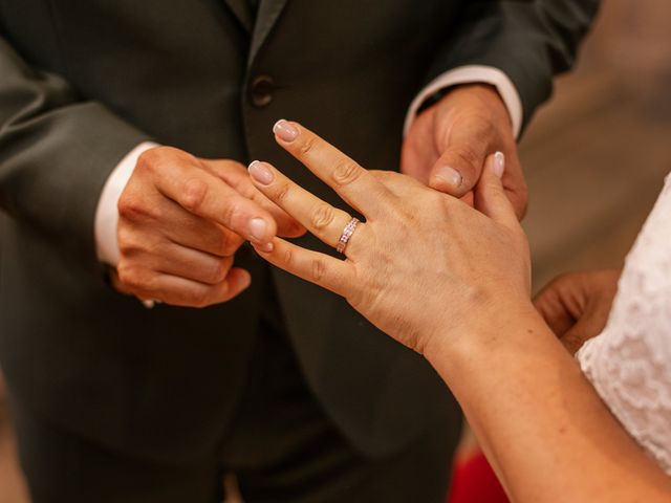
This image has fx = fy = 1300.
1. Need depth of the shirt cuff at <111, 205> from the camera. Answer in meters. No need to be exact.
Somewhere near 0.79 m.
